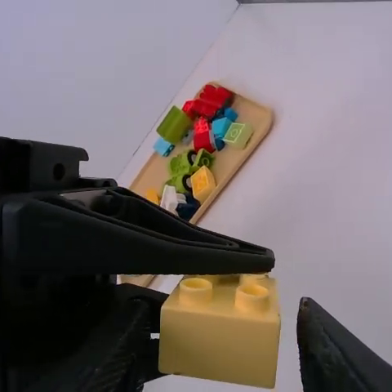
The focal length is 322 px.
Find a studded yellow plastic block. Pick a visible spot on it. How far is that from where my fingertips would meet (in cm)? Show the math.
Where the fingertips would meet: pixel (222, 317), depth ≈ 9.5 cm
Studded yellow plastic block: pixel (219, 339), depth ≈ 8.5 cm
Forward = object depth - fingertip depth = 8.5 - 9.5 = -1.0 cm
Right of the fingertips ≈ -0.1 cm
Down from the fingertips ≈ 0.2 cm
Distance = √(forward² + right² + down²) = √((-1.0)² + (-0.1)² + 0.2²) = 1.0 cm
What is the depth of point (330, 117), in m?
0.39
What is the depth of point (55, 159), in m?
0.13
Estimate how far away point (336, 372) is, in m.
0.07
